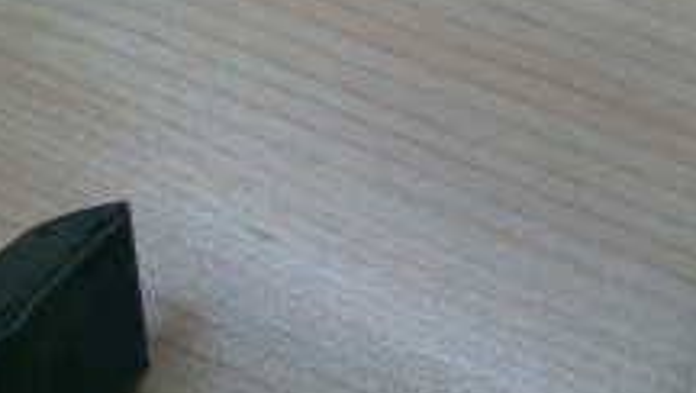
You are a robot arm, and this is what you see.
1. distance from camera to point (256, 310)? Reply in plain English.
Point (256, 310) is at a depth of 4.0 in.
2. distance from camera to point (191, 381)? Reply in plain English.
Point (191, 381) is at a depth of 3.8 in.
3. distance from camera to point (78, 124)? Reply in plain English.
Point (78, 124) is at a depth of 4.6 in.
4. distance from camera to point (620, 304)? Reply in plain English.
Point (620, 304) is at a depth of 3.8 in.
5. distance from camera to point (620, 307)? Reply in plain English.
Point (620, 307) is at a depth of 3.8 in.
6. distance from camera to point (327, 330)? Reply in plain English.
Point (327, 330) is at a depth of 3.9 in.
